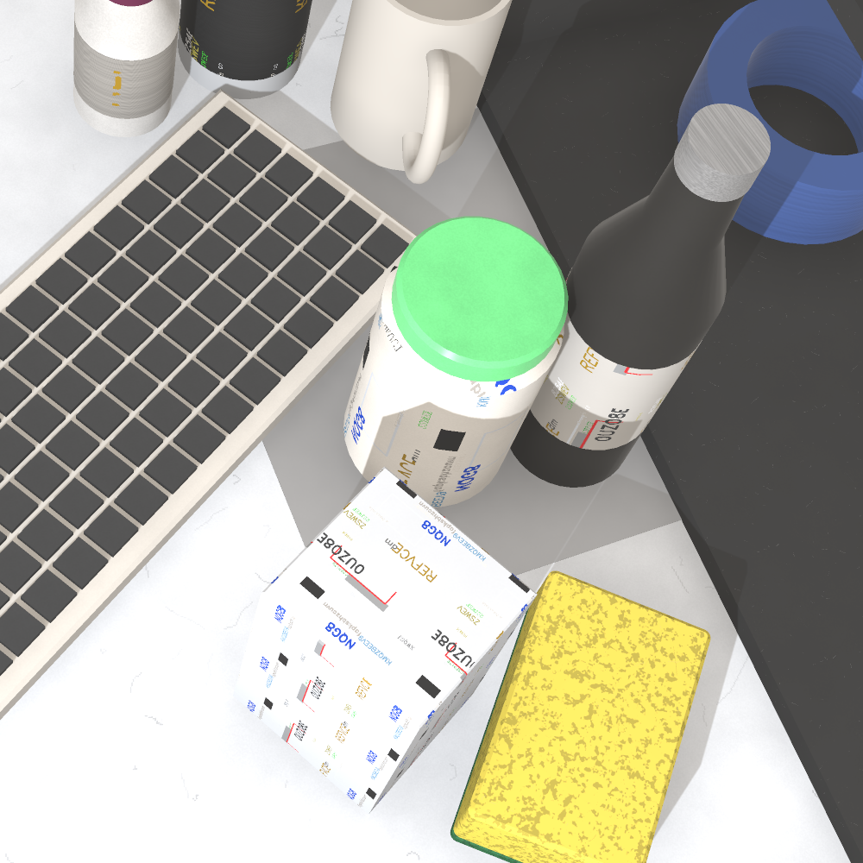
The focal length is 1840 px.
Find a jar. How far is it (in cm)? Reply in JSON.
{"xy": [456, 356], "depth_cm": 69.6}
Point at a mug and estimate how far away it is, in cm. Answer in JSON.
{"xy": [412, 76], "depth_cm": 82.4}
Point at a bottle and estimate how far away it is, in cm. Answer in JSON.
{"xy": [641, 303], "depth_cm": 69.8}
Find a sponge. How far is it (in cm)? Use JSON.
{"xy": [582, 730], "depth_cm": 73.8}
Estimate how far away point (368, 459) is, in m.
0.794
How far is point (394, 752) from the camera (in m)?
0.676
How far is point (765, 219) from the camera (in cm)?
88.6
